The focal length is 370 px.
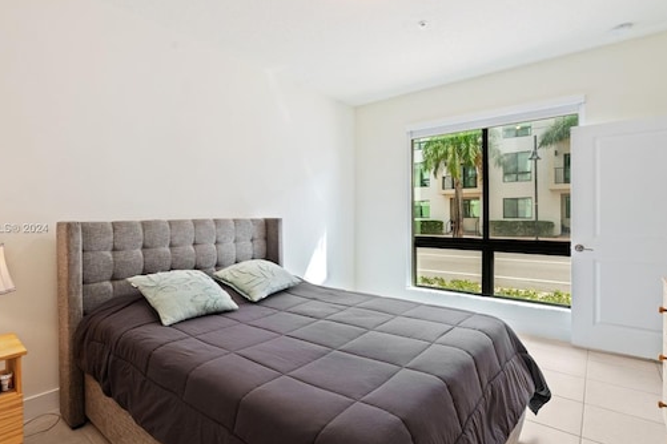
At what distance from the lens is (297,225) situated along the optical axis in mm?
4046

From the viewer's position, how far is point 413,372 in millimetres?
1406

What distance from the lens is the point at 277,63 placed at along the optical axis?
11.5 feet

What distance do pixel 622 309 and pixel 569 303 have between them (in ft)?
1.82

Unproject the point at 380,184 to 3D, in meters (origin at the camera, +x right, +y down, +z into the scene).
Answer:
(0.58, -0.48, 4.79)

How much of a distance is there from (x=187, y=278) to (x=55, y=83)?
150cm

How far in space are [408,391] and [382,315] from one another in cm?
91

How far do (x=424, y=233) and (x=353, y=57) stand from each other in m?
2.24

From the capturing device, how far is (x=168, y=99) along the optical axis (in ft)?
9.24

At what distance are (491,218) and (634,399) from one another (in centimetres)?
204

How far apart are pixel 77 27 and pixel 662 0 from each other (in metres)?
4.01

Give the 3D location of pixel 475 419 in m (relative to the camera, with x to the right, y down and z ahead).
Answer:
(0.53, 0.75, 1.42)

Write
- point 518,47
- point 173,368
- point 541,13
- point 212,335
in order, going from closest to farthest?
point 173,368
point 212,335
point 541,13
point 518,47

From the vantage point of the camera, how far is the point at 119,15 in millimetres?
2530

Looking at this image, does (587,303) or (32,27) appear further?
(587,303)

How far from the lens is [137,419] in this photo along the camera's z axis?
61.2 inches

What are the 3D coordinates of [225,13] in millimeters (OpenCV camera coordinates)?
(-797, -1517, 2644)

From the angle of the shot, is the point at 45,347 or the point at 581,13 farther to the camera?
the point at 581,13

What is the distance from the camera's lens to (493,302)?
406 cm

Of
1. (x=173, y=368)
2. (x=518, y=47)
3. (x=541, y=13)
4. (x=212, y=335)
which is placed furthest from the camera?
(x=518, y=47)

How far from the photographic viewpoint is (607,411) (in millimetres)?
2424

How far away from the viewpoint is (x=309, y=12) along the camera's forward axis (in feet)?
8.81
